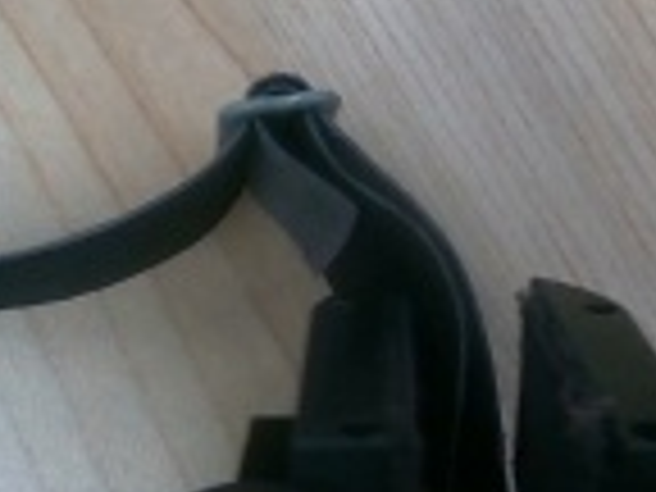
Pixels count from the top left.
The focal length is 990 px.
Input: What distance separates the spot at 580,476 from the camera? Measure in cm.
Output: Looks like 7.5 centimeters.
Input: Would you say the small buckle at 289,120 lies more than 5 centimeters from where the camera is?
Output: Yep
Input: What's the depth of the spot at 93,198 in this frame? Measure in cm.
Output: 12.1 centimeters.
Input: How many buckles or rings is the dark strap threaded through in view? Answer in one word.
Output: One
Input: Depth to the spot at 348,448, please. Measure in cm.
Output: Around 7.2 centimeters.
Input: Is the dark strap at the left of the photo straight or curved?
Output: Gently curved
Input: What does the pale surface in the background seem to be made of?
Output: It seems to be made of light-coloured wood, or something with a wood-grain finish.
